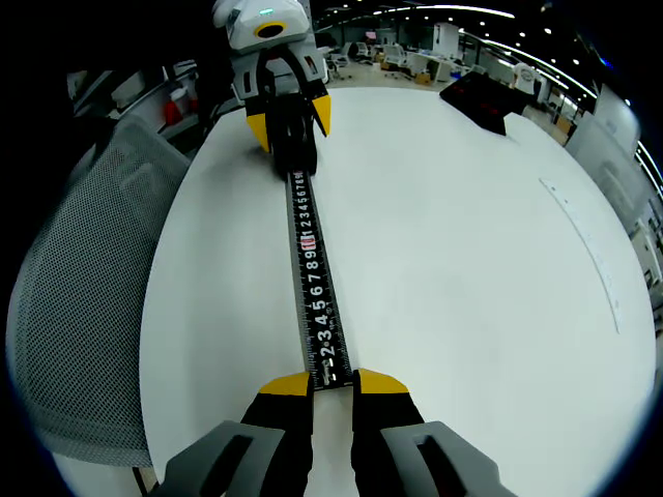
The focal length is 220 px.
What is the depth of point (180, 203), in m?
0.217
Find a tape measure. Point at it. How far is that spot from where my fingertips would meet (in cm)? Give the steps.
Where the fingertips would meet: pixel (341, 361), depth ≈ 12.5 cm
Tape measure: pixel (323, 341), depth ≈ 12.4 cm
Forward = object depth - fingertip depth = 12.4 - 12.5 = -0.1 cm
Right of the fingertips ≈ -1.1 cm
Down from the fingertips ≈ -1.5 cm
Straight-line distance = √(forward² + right² + down²) = √((-0.1)² + (-1.1)² + (-1.5)²) = 1.9 cm
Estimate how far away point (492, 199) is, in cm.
18.6
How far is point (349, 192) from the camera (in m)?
0.196
